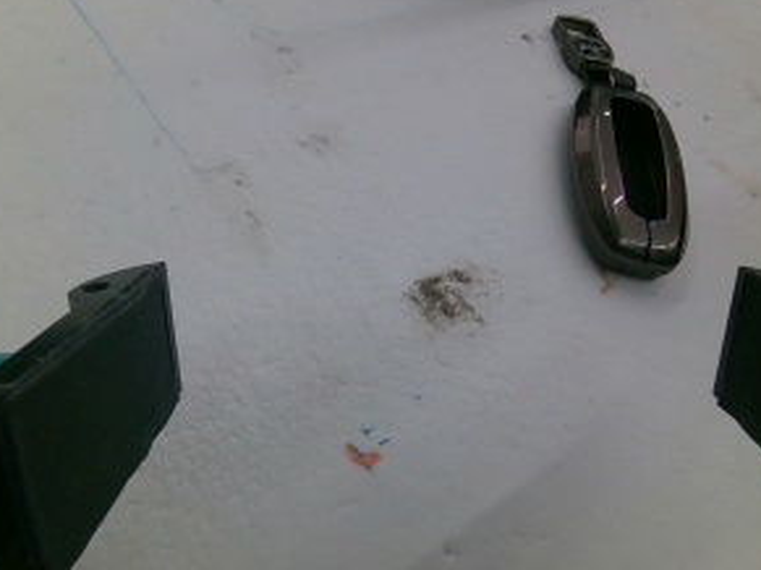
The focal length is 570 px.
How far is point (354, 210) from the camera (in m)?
0.187
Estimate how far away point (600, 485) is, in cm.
14.5
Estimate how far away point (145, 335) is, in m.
0.082
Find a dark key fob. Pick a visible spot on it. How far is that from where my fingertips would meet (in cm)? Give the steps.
Where the fingertips would meet: pixel (438, 294), depth ~ 11.4 cm
Dark key fob: pixel (626, 158), depth ~ 20.2 cm
Ahead = object depth - fingertip depth = 20.2 - 11.4 = 8.8 cm
Right of the fingertips ~ 7.5 cm
Down from the fingertips ~ -4.3 cm
Total distance = sqrt(ahead**2 + right**2 + down**2) = sqrt(8.8**2 + 7.5**2 + (-4.3)**2) = 12.3 cm
